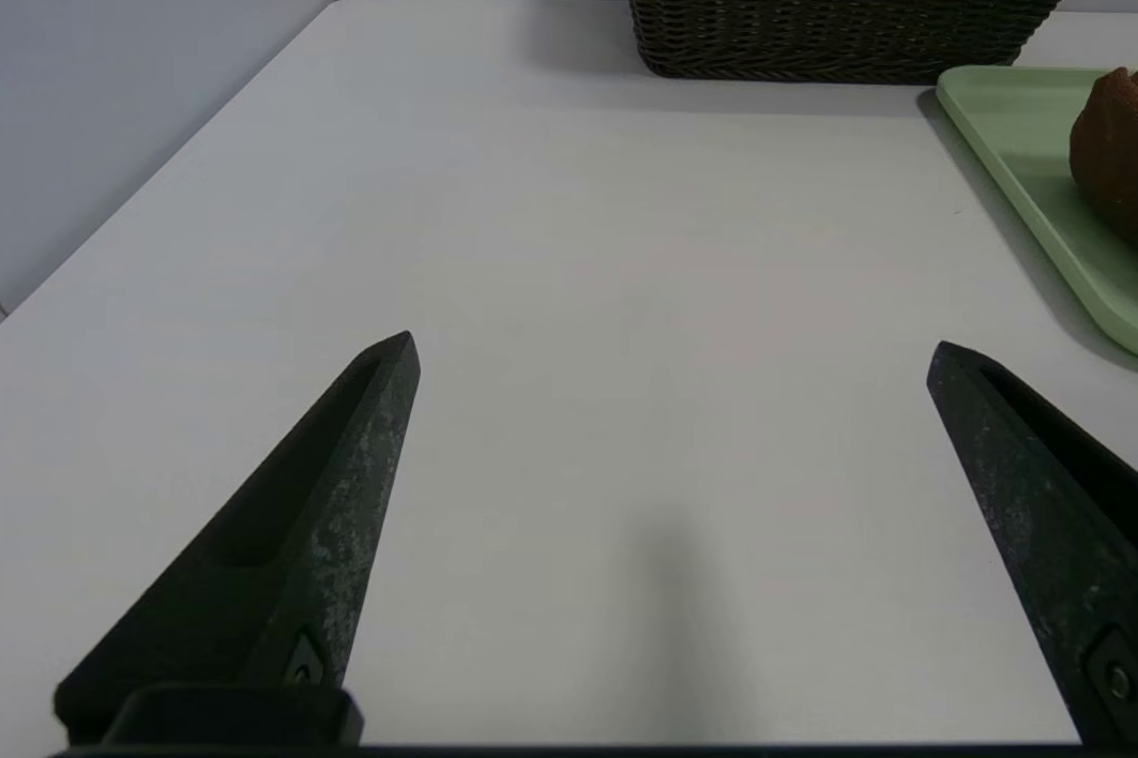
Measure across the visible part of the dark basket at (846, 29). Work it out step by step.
Real span ≈ 23.8 cm
Opposite edges: (635, 36), (1030, 36)
Span in pixels = 1030 - 635 = 395 px
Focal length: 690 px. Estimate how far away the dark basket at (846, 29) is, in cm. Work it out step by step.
Depth = focal length * real span / span in pixels = 690 * 23.8 / 395 = 41.6 cm
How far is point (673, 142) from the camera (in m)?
0.376
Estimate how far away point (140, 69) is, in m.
0.353
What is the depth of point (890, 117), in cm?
40.1
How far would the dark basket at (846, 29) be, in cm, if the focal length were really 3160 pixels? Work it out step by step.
Depth = focal length * real span / span in pixels = 3160 * 23.8 / 395 = 190.4 cm
